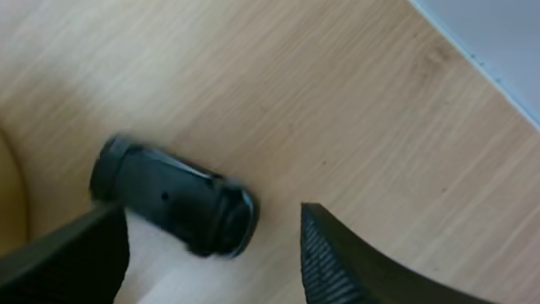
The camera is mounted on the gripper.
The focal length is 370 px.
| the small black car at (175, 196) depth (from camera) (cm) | 15 |
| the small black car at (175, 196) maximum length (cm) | 7 |
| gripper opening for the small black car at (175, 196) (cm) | 3 |
